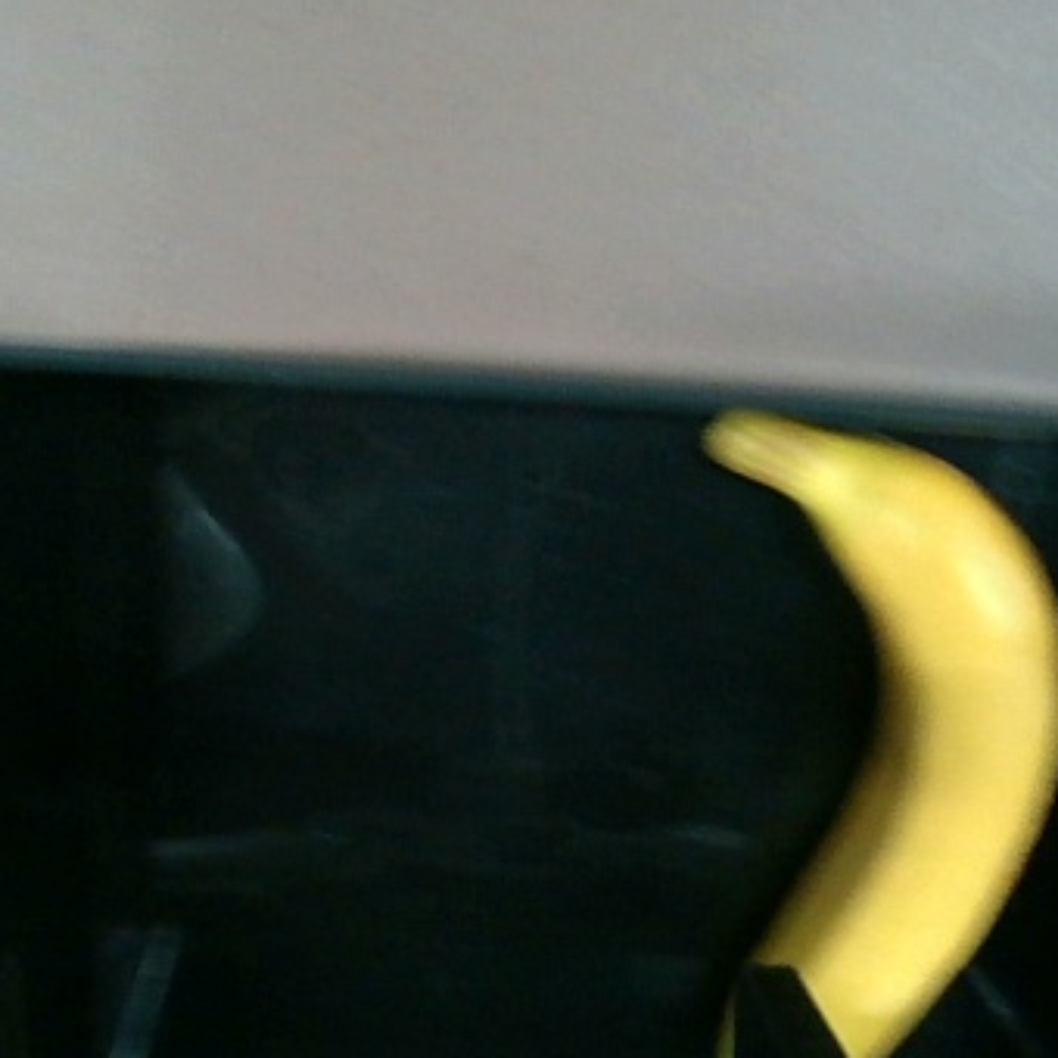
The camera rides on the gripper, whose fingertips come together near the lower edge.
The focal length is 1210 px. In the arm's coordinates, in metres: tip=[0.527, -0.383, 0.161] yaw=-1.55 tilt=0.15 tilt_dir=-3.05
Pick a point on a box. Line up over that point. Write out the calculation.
Box: at (384, 651)
Going straight down, the gripper lands at: (409, 659)
Gap right in the picture ≈ -0.007 m
Gap up in the picture ≈ 0.002 m
Picture right, in the arm's axes = (cos(yaw), sin(yaw)) = (cos(-1.55), sin(-1.55)) = (0.021, -1.000)
Picture up, in the arm's axes = (-sin(yaw), cos(yaw)) = (1.000, 0.021)
Move = gap right * picture right + gap up * picture up = -0.007 * (0.021, -1.000) + 0.002 * (1.000, 0.021) = (0.002, 0.007) m
Goal = tip + move = (0.527, -0.383) + (0.002, 0.007) = (0.529, -0.376) m
Length of the move = sqrt(0.002^2 + 0.007^2) = 0.007 m
Lined up before the move (within 0.02 m)? 0.007 < 0.02, so yes
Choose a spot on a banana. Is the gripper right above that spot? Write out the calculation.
Banana: at (947, 745)
Going straight down, the gripper lands at: (409, 659)
Gap right in the picture ≈ 0.131 m
Gap up in the picture ≈ -0.013 m
Picture right, in the arm's axes = (cos(yaw), sin(yaw)) = (cos(-1.55), sin(-1.55)) = (0.021, -1.000)
Picture up, in the arm's axes = (-sin(yaw), cos(yaw)) = (1.000, 0.021)
Move = gap right * picture right + gap up * picture up = 0.131 * (0.021, -1.000) + (-0.013) * (1.000, 0.021) = (-0.010, -0.131) m
Goal = tip + move = (0.527, -0.383) + (-0.010, -0.131) = (0.517, -0.514) m
Length of the move = sqrt((-0.010)^2 + (-0.131)^2) = 0.131 m
Lined up (within 0.02 m)? 0.131 >= 0.02, so no
